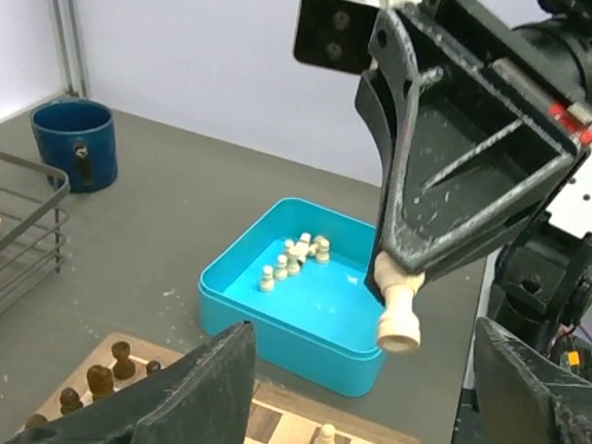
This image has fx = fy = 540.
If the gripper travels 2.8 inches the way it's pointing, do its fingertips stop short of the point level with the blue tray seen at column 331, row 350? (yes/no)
yes
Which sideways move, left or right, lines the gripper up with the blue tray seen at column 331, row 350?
left
